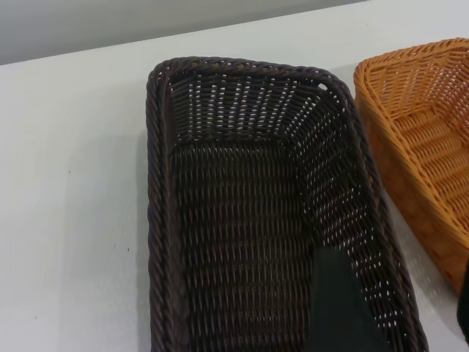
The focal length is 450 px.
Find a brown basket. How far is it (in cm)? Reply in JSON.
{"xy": [262, 176], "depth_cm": 48.8}
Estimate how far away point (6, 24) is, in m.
0.549
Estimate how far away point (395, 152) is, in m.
0.449
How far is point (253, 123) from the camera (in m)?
0.502
